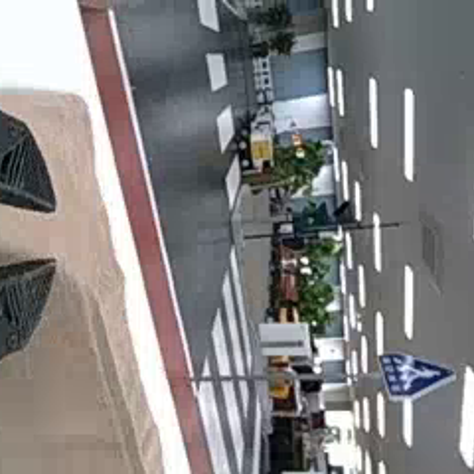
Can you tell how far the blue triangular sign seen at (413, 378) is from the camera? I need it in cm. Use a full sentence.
The depth of the blue triangular sign seen at (413, 378) is 307.6 centimeters.
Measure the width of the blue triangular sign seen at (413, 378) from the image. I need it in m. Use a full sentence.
The blue triangular sign seen at (413, 378) is roughly 0.488 meters across.
